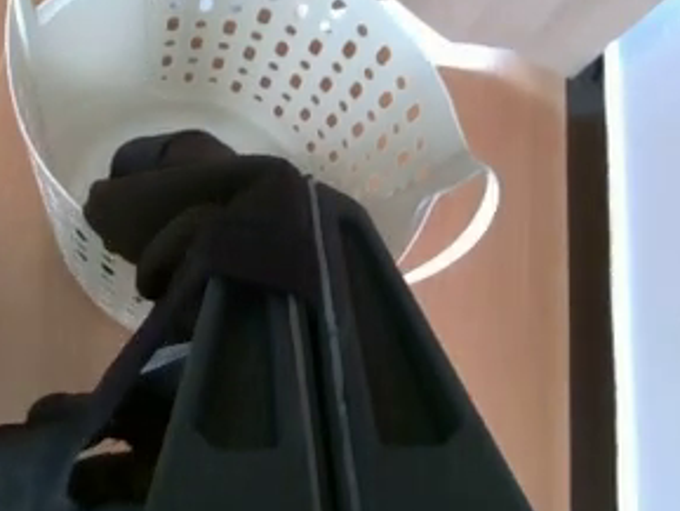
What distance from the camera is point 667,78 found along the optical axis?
868 mm

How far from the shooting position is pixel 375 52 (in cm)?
76.4

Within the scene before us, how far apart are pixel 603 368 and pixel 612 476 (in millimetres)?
118

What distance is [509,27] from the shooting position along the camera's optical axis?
1127 millimetres

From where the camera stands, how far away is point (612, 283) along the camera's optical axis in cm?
91.2

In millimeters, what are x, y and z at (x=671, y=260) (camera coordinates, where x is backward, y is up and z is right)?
(-829, -4, 337)

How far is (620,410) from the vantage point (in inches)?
34.40

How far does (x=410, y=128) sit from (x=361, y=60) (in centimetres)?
9.2

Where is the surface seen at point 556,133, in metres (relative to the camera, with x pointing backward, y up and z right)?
(-1.084, 0.169, 0.293)

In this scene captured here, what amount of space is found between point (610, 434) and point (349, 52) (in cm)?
50.5

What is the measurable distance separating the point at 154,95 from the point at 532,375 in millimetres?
568

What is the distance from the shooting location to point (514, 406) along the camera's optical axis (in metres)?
0.946

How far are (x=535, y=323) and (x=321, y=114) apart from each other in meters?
0.384

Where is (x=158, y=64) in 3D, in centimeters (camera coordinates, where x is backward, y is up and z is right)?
(-85.1, 22.0, -20.8)

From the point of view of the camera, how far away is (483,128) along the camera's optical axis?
104.7cm

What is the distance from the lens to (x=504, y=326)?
0.974m

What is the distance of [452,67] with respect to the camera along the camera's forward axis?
1081 mm
